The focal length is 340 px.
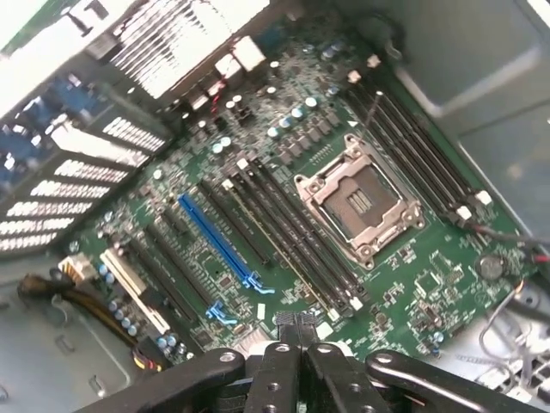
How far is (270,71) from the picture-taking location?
293 millimetres

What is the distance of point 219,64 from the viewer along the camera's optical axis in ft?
0.873

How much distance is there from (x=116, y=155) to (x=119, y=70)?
0.215ft

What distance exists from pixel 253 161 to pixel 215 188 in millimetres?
44

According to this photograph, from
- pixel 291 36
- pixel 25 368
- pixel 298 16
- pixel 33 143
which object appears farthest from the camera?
pixel 291 36

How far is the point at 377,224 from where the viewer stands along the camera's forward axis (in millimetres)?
289

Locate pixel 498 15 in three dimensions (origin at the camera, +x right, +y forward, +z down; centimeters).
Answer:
(11.7, 17.4, -10.2)

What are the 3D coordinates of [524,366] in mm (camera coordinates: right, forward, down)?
(222, 296, 138)

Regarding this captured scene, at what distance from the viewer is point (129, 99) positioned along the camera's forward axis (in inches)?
8.67

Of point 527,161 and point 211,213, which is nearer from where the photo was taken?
point 527,161

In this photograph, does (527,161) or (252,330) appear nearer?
(527,161)

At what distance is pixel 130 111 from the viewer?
0.209 m

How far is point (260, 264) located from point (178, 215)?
0.277 feet

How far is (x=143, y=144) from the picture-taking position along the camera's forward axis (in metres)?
0.260

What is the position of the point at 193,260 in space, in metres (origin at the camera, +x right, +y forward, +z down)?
(-0.071, 0.299, 0.044)

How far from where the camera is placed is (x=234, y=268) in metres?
0.289

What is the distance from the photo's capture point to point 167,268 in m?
0.301

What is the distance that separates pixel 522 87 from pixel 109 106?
0.235 m

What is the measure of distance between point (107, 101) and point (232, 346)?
0.220 m

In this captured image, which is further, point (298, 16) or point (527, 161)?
point (298, 16)

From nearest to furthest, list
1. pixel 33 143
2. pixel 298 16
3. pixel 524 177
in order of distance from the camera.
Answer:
pixel 33 143, pixel 524 177, pixel 298 16

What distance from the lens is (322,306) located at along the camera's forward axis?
29.5 centimetres

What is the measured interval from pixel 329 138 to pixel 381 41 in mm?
88
